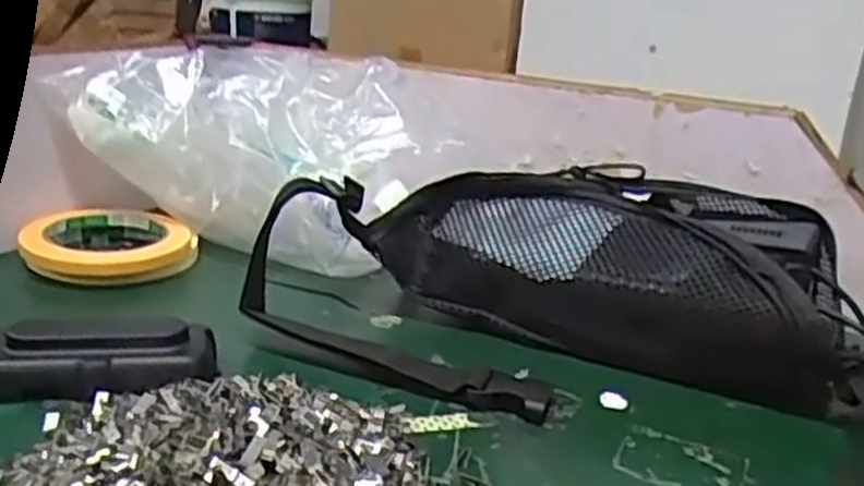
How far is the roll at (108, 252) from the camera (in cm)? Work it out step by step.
Edge pixels: (17, 247), (198, 247)
Physical size: about 12.4 cm
Size in pixels = 198 - 17 = 181 px
Focal length: about 870 px
Depth = focal length * physical size / size in pixels = 870 * 12.4 / 181 = 59.6 cm
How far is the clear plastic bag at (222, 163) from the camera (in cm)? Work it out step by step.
Edge pixels: (80, 92), (374, 178)
Physical size: about 20.9 cm
Size in pixels = sqrt((374 - 80)^2 + (178 - 92)^2) = 306 px
Depth = focal length * physical size / size in pixels = 870 * 20.9 / 306 = 59.4 cm
